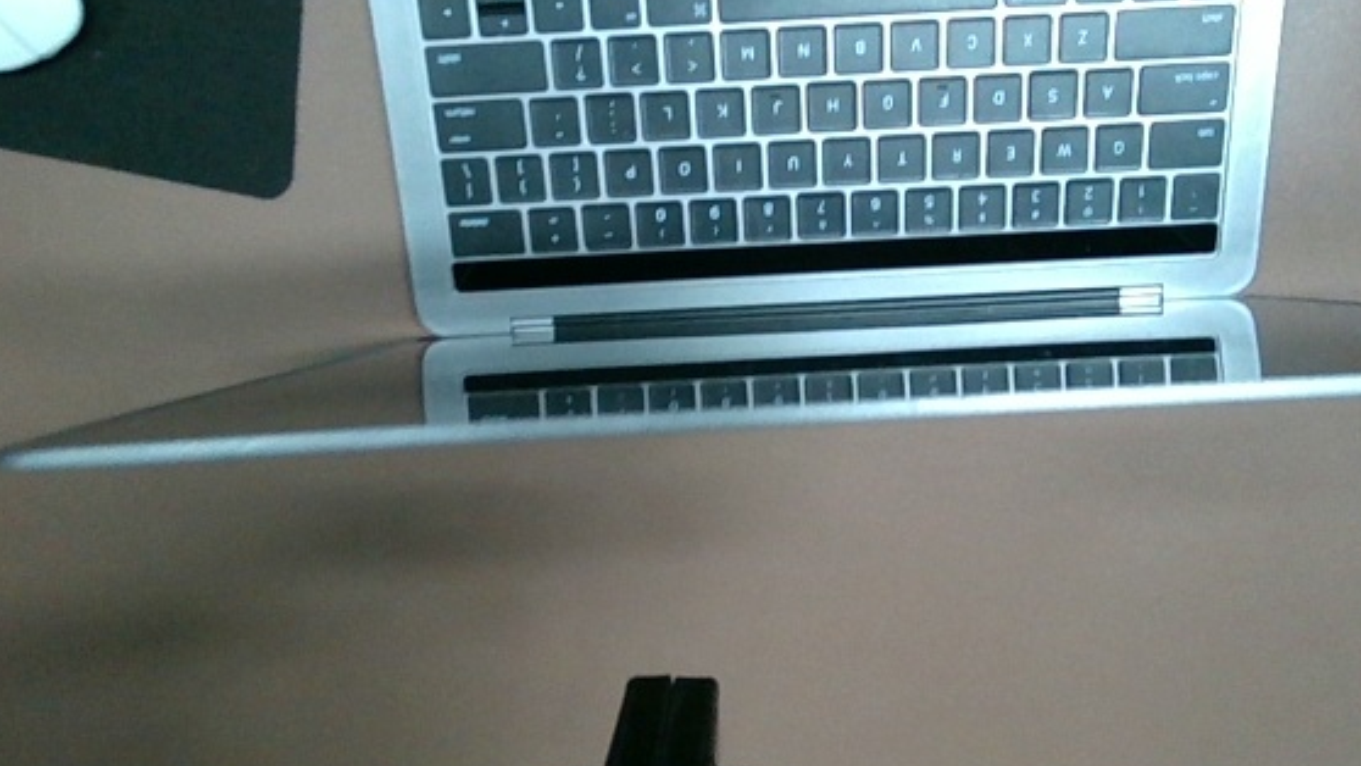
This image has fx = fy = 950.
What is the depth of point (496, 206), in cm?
33.1
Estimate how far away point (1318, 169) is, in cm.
33.3
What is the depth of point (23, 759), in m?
0.403
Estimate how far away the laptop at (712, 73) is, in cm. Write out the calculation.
Actual size ≈ 30.3 cm
Opposite edges: (381, 73), (1274, 73)
Size in the image = 1274 - 381 = 893 px
Distance = focal length × actual size / size in the image = 950 × 30.3 / 893 = 32.2 cm
